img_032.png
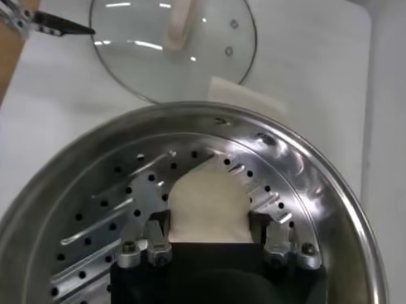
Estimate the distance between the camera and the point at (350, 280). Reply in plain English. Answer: Looks like 231 mm.
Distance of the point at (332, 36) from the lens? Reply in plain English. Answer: Roughly 525 mm.
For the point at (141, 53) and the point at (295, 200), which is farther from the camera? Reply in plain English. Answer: The point at (141, 53) sits farther back.
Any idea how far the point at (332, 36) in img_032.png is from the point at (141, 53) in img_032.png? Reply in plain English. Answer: I get 367 mm.
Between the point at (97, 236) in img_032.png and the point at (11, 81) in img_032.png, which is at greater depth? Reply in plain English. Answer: The point at (11, 81) in img_032.png is more distant.
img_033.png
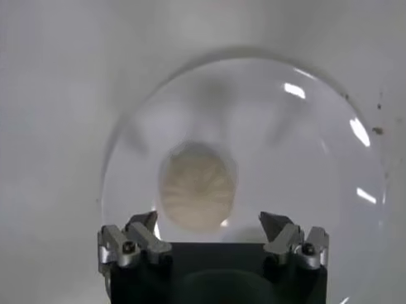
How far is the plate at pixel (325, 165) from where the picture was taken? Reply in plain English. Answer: About 318 mm from the camera.
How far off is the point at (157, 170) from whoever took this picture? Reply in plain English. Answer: Depth: 298 mm.
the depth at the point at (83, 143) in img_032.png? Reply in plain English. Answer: Somewhere near 186 mm.
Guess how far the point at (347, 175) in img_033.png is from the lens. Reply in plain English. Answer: Maybe 316 mm.
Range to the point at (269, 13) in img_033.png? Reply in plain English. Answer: 313 mm, roughly.
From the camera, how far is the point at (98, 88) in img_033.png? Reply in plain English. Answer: Its depth is about 294 mm.
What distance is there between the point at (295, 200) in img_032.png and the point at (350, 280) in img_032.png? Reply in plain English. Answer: 82 mm
